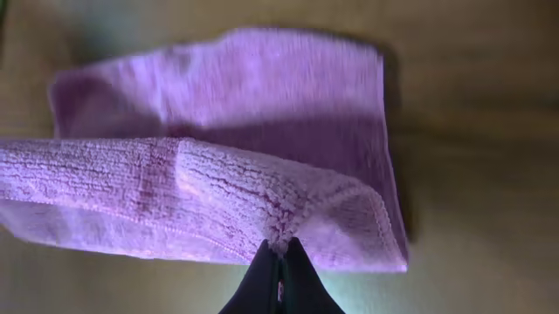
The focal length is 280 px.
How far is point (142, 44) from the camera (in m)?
0.235
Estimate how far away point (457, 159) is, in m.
0.140
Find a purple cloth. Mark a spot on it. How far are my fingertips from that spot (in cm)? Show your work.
Where the fingertips would meet: pixel (276, 259), depth ≈ 9.5 cm
Purple cloth: pixel (190, 92), depth ≈ 20.5 cm
Forward = object depth - fingertip depth = 20.5 - 9.5 = 11.0 cm
Right of the fingertips ≈ -6.2 cm
Down from the fingertips ≈ -8.1 cm
Straight-line distance = sqrt(forward^2 + right^2 + down^2) = sqrt(11.0^2 + (-6.2)^2 + (-8.1)^2) = 15.0 cm
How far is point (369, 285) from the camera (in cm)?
15.1
